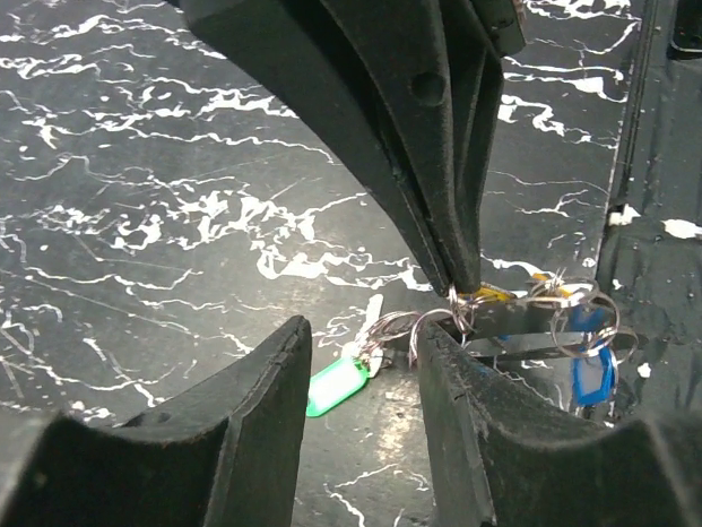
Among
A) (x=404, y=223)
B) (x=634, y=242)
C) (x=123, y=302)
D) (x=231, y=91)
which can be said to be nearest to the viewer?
(x=404, y=223)

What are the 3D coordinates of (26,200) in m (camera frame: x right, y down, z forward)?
(-0.287, -0.055, 0.440)

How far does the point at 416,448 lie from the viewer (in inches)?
10.66

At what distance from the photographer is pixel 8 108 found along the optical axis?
504mm

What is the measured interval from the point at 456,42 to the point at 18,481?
0.143 metres

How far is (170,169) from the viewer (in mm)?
408

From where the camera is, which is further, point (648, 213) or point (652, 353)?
point (648, 213)

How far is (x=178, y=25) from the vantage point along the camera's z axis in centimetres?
48.5

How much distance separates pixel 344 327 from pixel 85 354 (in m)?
0.194

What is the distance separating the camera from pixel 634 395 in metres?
0.253

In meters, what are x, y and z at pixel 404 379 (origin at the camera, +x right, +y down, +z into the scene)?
(0.032, 0.068, 0.288)

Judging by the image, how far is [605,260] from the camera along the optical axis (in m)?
0.286

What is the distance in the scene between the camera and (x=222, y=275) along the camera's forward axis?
0.352 m

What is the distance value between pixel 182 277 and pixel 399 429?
0.628 feet

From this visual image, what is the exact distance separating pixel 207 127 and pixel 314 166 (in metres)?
0.113

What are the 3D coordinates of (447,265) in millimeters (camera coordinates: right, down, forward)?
(31, 1, 157)

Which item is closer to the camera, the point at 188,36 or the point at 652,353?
the point at 652,353

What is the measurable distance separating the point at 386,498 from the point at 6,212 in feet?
1.339

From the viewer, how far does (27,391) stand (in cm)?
35.7

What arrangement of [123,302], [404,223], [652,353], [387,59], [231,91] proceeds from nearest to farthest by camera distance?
[387,59] → [404,223] → [652,353] → [123,302] → [231,91]

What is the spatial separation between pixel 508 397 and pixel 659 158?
0.293 metres

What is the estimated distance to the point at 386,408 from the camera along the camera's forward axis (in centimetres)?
28.4

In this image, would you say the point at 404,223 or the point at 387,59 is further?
the point at 404,223
